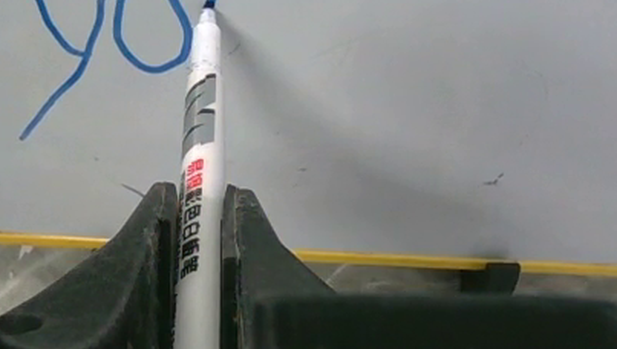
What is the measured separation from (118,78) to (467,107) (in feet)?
0.385

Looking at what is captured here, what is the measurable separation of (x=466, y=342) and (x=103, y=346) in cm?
4.2

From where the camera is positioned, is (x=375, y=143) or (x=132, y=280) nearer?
(x=132, y=280)

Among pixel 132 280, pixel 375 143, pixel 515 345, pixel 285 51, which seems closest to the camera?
pixel 515 345

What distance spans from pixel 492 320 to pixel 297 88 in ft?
0.612

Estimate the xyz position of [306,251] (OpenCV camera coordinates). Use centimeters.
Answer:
(-0.2, 3.1, 27.6)

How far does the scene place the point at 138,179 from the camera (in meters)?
0.242

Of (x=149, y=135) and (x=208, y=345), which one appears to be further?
(x=149, y=135)

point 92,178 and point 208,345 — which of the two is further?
point 92,178

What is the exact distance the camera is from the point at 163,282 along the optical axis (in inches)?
4.32

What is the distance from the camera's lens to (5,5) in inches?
7.41

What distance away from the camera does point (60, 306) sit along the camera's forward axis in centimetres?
8.4

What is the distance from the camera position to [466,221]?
27.0 cm

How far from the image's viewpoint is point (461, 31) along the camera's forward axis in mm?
209

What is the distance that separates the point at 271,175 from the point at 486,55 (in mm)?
85

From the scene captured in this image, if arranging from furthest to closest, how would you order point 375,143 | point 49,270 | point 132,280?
point 49,270 → point 375,143 → point 132,280

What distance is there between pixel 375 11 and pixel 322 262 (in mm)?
136

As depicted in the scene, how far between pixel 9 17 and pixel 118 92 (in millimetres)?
42

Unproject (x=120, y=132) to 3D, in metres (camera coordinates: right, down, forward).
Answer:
(-0.066, -0.015, 0.226)

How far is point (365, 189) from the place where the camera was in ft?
0.833

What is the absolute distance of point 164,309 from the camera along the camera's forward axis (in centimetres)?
11.1

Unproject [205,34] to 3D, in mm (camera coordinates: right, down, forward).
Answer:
(-29, -39, 182)

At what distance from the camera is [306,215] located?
0.261 meters
